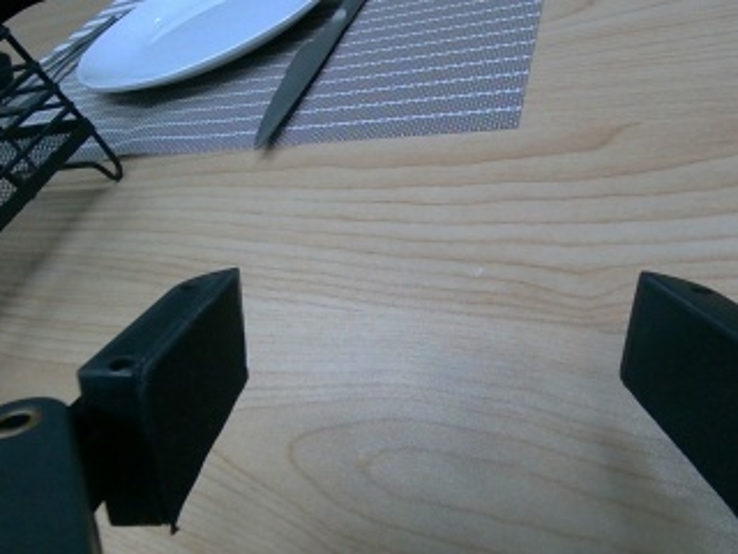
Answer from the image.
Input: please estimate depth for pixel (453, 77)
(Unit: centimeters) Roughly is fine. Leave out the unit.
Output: 22
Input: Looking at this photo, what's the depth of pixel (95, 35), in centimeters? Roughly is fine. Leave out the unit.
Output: 45
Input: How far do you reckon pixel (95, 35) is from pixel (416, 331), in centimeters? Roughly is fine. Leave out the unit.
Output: 47
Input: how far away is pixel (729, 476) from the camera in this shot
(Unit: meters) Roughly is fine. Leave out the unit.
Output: 0.07
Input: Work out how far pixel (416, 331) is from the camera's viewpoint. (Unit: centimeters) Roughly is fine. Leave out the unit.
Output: 14
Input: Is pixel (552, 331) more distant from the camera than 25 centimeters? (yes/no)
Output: No
